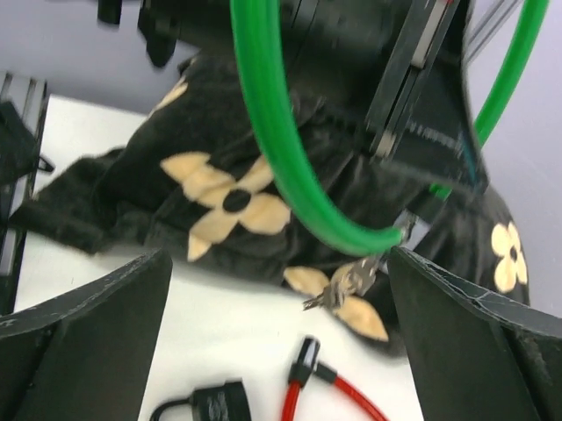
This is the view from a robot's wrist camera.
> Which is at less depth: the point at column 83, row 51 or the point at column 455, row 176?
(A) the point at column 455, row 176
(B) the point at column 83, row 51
(A)
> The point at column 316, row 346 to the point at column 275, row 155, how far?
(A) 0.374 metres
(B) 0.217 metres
(A)
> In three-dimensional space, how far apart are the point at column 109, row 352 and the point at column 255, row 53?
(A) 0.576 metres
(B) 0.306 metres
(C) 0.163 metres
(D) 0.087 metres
(D)
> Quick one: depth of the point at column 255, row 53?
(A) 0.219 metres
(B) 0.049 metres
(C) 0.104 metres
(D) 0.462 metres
(C)
